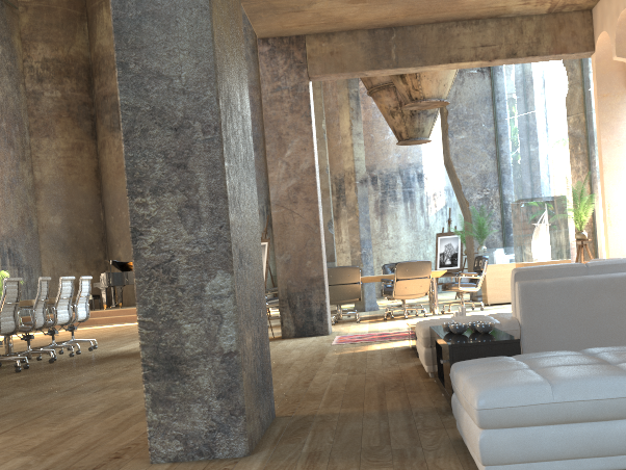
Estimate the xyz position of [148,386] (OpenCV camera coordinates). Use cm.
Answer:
(-73, 67, 406)

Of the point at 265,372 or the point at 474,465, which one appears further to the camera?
the point at 265,372

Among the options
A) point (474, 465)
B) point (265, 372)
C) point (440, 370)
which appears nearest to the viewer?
point (474, 465)

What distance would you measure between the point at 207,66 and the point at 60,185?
23245 mm

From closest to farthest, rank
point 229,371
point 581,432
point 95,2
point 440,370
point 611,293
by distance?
point 581,432, point 229,371, point 440,370, point 611,293, point 95,2

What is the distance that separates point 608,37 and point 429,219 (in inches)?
557

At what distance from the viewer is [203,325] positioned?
4.06m

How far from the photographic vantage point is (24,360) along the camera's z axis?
11230 millimetres

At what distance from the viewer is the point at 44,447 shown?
15.6 feet

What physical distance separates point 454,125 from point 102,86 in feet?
40.7

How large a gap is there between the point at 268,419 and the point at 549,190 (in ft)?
81.5

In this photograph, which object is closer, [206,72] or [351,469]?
[351,469]

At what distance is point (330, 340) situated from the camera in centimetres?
1074

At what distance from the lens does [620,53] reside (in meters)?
10.7

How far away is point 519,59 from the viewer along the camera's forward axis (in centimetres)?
1175

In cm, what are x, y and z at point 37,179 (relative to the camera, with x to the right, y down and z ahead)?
(-767, -153, 2606)

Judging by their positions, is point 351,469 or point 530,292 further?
point 530,292

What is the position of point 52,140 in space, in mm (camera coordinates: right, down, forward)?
(-7326, -2623, 26344)

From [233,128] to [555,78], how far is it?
38345 millimetres

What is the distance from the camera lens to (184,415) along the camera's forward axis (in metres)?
4.05

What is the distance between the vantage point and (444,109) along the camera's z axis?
18487 millimetres

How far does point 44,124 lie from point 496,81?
43.4ft

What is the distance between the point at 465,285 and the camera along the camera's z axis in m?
14.4
